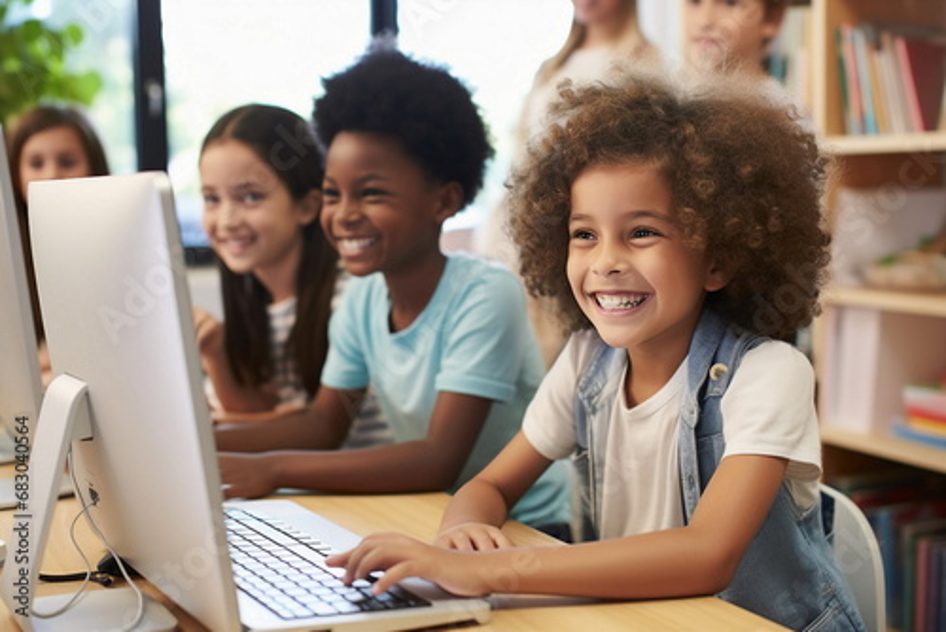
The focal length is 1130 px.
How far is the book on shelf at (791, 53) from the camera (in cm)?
272.9
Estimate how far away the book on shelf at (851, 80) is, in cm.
241.2
